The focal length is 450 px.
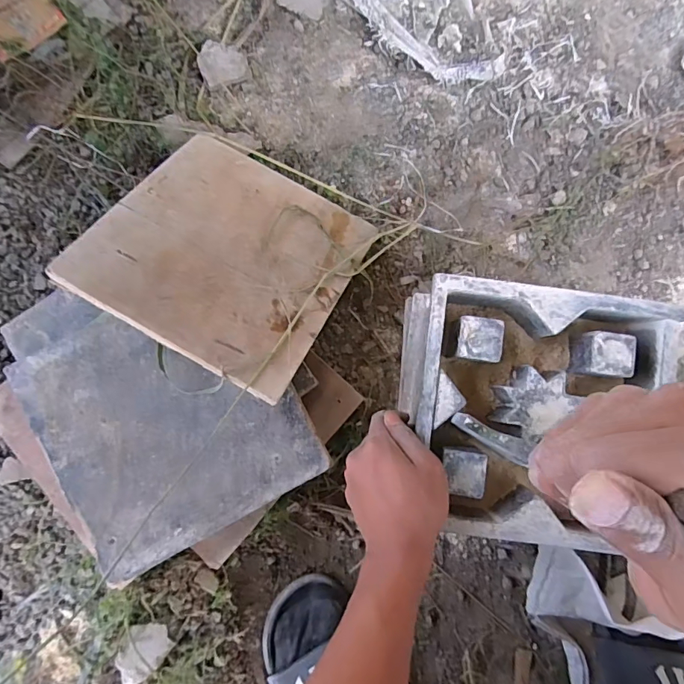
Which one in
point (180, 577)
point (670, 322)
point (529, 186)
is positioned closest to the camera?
point (670, 322)

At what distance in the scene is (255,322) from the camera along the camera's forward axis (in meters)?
0.439

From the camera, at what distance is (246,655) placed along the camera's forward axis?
0.513 meters

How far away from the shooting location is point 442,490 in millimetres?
368

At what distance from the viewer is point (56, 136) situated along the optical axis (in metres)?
0.524

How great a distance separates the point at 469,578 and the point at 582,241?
423mm

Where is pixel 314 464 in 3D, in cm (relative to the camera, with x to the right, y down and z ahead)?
(-2.8, 12.4, 45.9)

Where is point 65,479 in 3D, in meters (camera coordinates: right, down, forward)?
(-0.275, 0.137, 0.448)

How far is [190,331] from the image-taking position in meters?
0.416

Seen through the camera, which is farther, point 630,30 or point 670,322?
point 630,30

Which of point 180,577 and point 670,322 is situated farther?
point 180,577

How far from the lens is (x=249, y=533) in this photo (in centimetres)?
50.2

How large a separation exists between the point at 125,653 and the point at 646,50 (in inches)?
36.77

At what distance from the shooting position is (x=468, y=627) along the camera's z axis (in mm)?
521

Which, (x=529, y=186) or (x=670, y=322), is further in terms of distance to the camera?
(x=529, y=186)

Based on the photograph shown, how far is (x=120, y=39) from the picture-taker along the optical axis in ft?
1.786

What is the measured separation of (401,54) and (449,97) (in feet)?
0.260

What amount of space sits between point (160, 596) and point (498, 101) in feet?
2.294

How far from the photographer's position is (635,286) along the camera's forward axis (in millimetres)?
546

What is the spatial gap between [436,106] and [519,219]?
0.177 m

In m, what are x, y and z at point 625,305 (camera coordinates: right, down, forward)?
(0.255, -0.033, 0.406)

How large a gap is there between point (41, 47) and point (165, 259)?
1.030ft

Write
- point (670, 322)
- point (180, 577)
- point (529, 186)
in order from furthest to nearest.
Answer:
point (529, 186), point (180, 577), point (670, 322)
